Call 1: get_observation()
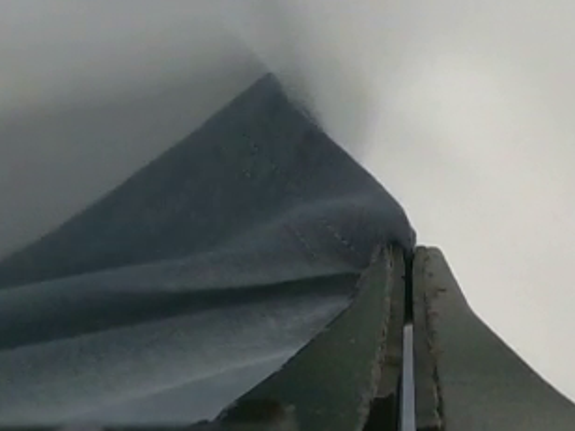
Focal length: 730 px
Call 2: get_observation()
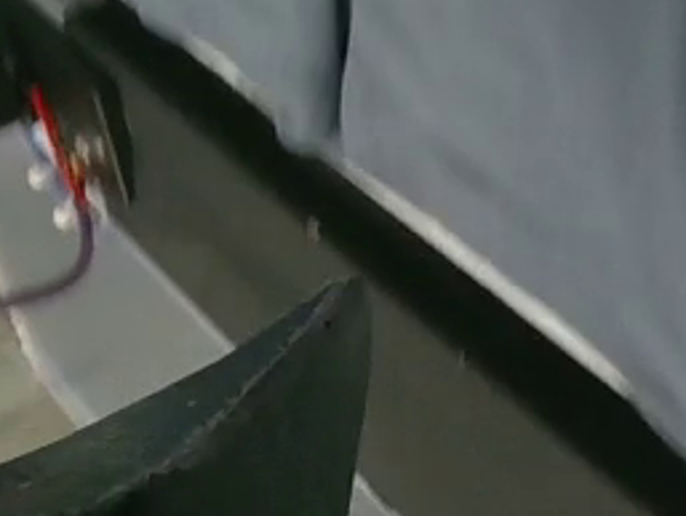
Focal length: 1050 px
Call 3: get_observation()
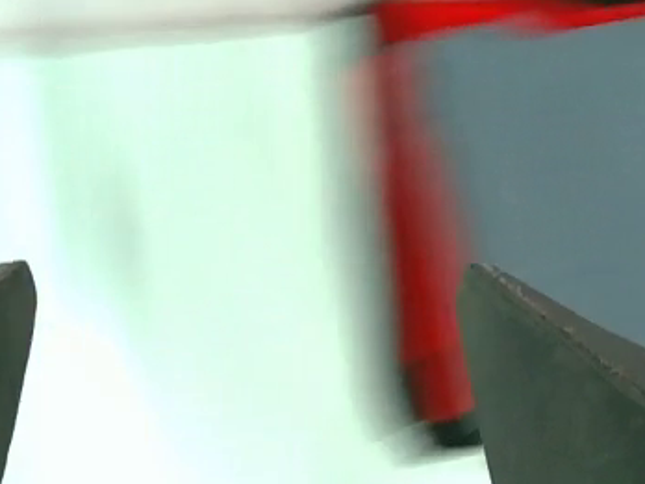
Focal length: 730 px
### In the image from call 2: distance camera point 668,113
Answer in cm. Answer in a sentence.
Seen from the camera, point 668,113 lies at a depth of 19.3 centimeters.

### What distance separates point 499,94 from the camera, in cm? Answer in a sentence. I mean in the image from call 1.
Relative to the camera, point 499,94 sits at a depth of 20.3 centimeters.

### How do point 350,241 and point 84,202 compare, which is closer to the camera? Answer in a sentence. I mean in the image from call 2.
Of point 350,241 and point 84,202, the lower depth value goes to point 350,241.

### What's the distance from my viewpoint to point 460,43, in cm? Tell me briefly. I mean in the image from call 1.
The image puts point 460,43 at a depth of 19.6 centimeters.

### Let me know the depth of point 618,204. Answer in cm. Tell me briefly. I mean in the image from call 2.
Point 618,204 lies at roughly 21.9 centimeters from the camera.

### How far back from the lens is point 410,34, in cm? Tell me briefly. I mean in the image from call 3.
The distance between the lens and point 410,34 is 39.1 centimeters.

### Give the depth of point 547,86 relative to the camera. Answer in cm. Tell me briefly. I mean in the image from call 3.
The camera depth at point 547,86 is 43.5 centimeters.

